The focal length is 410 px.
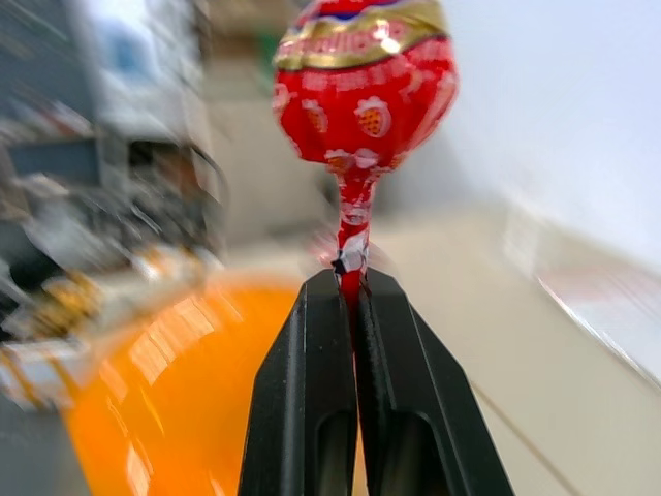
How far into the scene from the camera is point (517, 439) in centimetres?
33.6

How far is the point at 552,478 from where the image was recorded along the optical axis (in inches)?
12.00

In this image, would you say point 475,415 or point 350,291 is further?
point 350,291

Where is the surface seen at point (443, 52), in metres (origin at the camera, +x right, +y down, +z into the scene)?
(0.024, -0.040, 0.083)

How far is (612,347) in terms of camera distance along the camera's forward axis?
432mm

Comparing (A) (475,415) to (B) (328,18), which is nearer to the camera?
(A) (475,415)

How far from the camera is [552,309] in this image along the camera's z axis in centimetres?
50.6

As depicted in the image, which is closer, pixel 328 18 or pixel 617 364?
pixel 328 18

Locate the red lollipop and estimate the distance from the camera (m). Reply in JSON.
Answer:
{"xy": [363, 83], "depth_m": 0.078}

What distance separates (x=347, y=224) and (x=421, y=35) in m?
0.041

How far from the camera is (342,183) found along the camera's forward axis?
88 millimetres

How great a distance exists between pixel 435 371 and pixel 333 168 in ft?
0.151

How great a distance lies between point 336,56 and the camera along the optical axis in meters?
0.080

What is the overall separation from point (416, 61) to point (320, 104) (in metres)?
0.020

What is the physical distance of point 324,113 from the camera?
3.22 inches

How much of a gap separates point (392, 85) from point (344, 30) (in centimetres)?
1.7

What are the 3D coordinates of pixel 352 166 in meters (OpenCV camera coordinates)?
(0.006, -0.017, 0.085)

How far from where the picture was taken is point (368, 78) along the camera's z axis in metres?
0.078
